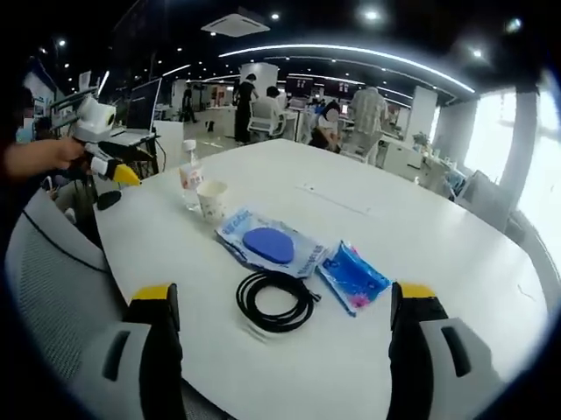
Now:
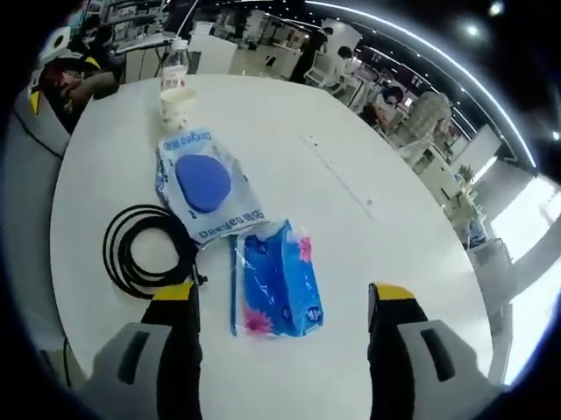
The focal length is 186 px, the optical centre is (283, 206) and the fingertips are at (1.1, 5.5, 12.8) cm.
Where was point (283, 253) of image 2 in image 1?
[351, 257]
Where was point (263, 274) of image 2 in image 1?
[345, 276]
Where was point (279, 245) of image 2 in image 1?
[345, 255]
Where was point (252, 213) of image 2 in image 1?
[316, 248]
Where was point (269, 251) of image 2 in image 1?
[340, 263]
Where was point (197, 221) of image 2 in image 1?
[291, 268]
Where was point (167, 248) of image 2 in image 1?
[282, 293]
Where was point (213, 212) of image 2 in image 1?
[294, 259]
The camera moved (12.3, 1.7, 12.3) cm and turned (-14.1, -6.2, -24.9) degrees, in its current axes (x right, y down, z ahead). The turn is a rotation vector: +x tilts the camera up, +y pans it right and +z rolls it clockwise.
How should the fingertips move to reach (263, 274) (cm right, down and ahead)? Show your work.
In image 1: (345, 276)
Lens distortion: too large to triangulate
Depth ≈ 20.3 cm
Right of the camera ≈ -2.3 cm
Down from the camera ≈ 7.8 cm
Offset = (right, down, depth) − fingertips = (-2.3, 7.8, 20.3) − (1.1, 5.5, 12.8) = (-3.4, 2.3, 7.5) cm
Between the fingers? no
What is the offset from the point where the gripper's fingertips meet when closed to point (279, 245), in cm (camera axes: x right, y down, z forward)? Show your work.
In image 1: (345, 255)
Lens distortion: too large to triangulate
Depth ≈ 20.4 cm
Right of the camera = (x − centre x) × depth ÷ focal length = (279 − 283) × 20.4 ÷ 186 = -0.4 cm
Down from the camera = (y − centre y) × depth ÷ focal length = (245 − 206) × 20.4 ÷ 186 = 4.3 cm
Offset = (right, down, depth) − fingertips = (-0.4, 4.3, 20.4) − (1.1, 5.5, 12.8) = (-1.5, -1.2, 7.6) cm
Between the fingers? no
